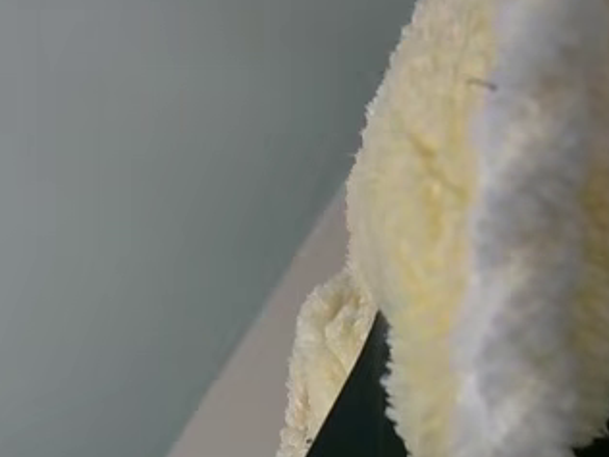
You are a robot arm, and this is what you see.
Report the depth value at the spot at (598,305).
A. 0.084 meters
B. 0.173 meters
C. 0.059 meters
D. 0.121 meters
C
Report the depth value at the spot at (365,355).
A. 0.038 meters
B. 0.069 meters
B
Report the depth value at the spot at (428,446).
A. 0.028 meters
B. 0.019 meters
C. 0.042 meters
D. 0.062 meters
D
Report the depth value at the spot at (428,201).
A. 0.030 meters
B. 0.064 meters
B
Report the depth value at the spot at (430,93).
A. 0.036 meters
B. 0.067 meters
B
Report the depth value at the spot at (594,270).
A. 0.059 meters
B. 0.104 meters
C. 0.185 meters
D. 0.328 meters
A
